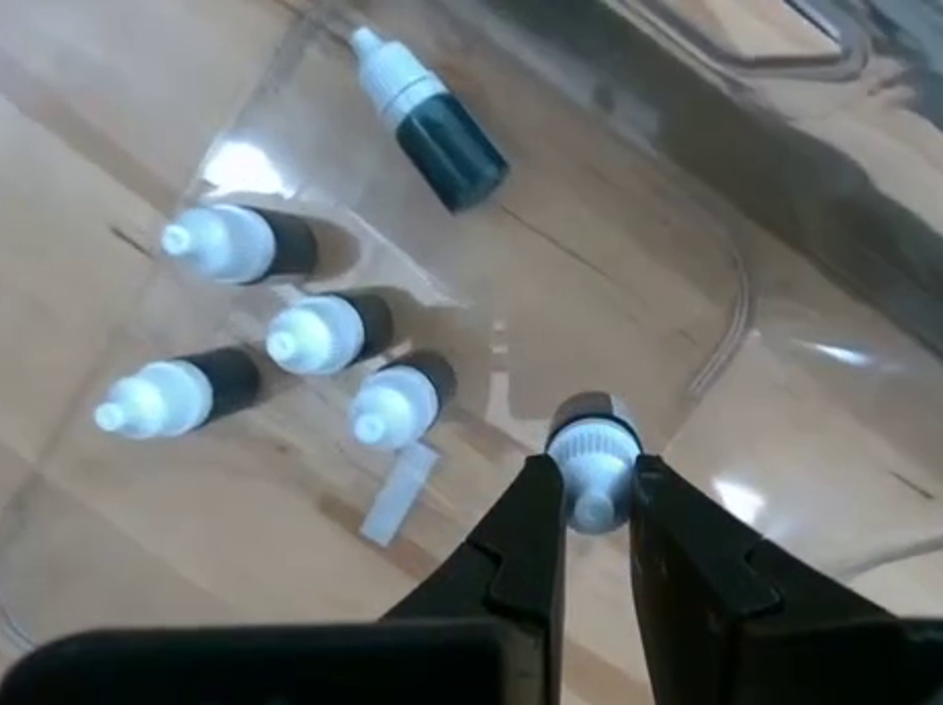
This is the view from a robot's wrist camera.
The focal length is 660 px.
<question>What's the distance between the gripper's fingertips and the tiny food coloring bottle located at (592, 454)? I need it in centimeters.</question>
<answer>0.7 cm</answer>
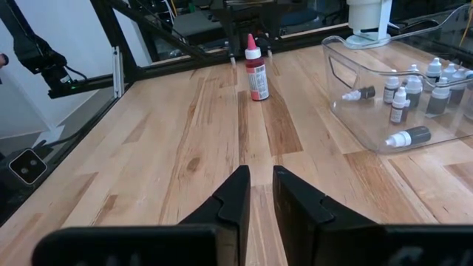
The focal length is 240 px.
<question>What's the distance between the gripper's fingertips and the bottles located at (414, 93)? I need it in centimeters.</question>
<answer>32.9 cm</answer>
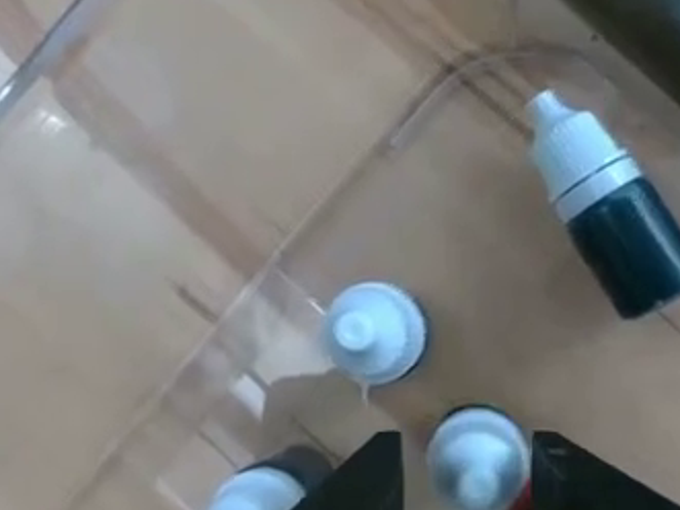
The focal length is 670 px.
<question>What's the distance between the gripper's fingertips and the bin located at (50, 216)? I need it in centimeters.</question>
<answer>11.8 cm</answer>
